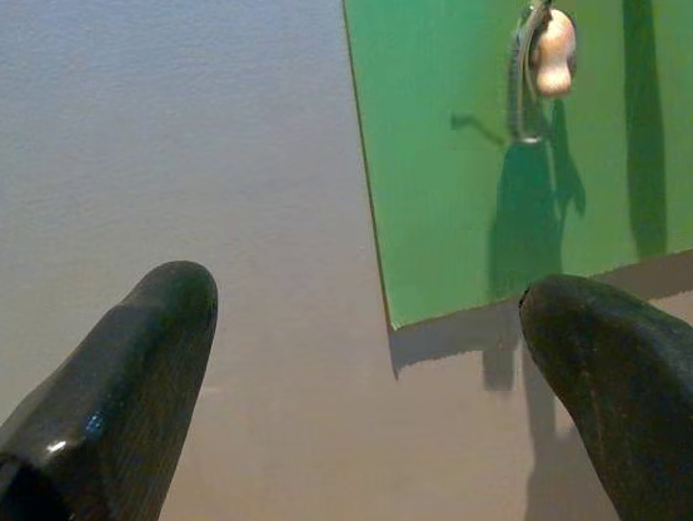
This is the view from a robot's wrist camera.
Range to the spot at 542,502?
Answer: 456 millimeters
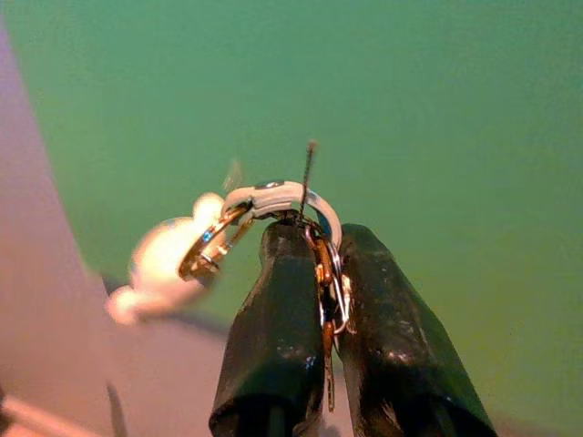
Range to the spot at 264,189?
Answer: 94 millimeters
